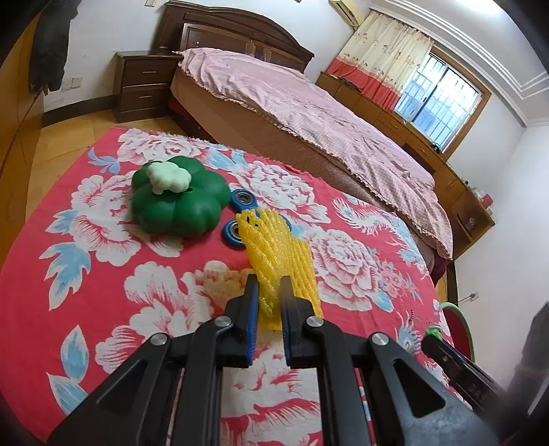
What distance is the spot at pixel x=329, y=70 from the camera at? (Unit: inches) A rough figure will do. Approx. 101 in.
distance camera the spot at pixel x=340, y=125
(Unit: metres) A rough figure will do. Approx. 1.12 m.
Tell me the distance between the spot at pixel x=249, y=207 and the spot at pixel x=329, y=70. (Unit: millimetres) Approx. 3531 mm.
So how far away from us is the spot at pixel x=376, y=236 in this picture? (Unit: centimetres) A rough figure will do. Approx. 30 cm.
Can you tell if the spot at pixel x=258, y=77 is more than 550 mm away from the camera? Yes.
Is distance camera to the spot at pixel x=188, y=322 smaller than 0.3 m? Yes.
